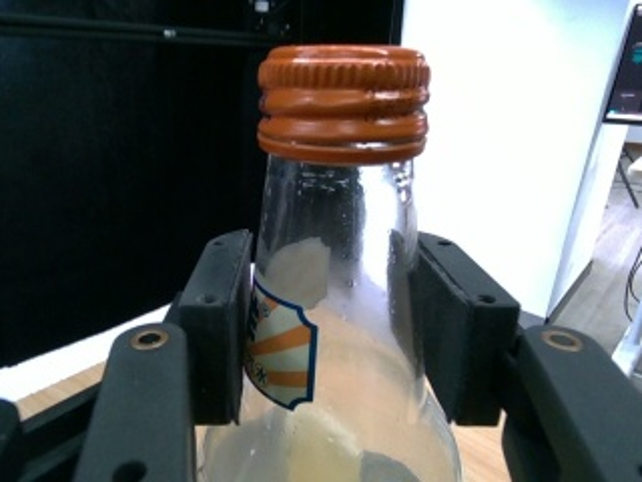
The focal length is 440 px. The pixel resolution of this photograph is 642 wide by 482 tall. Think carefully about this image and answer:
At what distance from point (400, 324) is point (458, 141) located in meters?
1.792

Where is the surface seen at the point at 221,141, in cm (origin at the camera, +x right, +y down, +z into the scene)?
(-34.7, -34.7, 150.0)

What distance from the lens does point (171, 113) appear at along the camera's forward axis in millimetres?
1330

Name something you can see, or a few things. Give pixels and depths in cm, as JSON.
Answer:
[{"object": "bottle", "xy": [338, 332], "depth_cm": 7.7}, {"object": "orange screw cap", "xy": [344, 101], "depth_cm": 6.9}]

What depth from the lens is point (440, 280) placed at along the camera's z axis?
3.42 inches

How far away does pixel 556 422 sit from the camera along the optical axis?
60 millimetres

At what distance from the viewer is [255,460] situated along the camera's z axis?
0.080 m

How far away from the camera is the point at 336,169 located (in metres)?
0.072

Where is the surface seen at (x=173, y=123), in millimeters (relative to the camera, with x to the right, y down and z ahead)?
(-466, -371, 1345)

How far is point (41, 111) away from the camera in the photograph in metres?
1.055

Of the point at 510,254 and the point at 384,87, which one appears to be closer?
the point at 384,87

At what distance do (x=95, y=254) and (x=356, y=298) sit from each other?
1374mm

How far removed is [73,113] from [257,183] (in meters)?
0.671

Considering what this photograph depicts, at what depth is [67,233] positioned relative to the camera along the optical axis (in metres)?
1.186

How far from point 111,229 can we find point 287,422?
1.364 meters

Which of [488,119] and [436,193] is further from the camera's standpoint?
[436,193]

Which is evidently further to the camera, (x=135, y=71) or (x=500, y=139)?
(x=500, y=139)

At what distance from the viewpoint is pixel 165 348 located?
2.64 inches
